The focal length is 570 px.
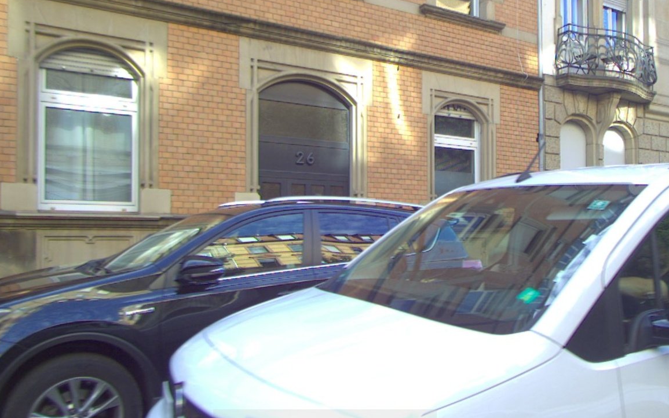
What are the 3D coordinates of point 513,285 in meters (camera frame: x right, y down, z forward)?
(1.13, 0.46, 3.48)

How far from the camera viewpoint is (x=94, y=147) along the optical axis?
778 cm

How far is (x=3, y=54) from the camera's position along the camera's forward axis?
6.80 meters

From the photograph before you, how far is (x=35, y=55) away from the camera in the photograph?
23.3ft

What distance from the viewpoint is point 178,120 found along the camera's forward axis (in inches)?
300

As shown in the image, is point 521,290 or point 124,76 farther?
point 124,76

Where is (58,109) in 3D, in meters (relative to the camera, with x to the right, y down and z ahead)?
(-3.46, -1.19, 7.64)

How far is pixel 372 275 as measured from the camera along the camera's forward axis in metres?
3.13

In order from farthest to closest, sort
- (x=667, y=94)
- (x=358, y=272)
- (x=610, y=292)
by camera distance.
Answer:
(x=667, y=94)
(x=358, y=272)
(x=610, y=292)

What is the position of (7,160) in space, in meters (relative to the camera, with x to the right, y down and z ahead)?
(-3.63, -0.51, 6.79)

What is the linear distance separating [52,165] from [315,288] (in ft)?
18.7

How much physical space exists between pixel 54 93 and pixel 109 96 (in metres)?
0.60

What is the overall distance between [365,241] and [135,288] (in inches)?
58.4

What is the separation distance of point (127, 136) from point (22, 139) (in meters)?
1.16

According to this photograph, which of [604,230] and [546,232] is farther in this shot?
[546,232]

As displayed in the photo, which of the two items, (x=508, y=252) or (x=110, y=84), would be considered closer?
(x=508, y=252)

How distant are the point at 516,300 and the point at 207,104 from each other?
559 centimetres

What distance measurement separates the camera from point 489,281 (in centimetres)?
359

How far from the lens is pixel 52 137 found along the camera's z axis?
7.58 metres

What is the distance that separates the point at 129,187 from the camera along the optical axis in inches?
299

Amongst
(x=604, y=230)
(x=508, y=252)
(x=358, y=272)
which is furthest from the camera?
(x=508, y=252)

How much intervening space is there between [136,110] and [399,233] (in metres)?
5.34

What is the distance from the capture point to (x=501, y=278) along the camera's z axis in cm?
358
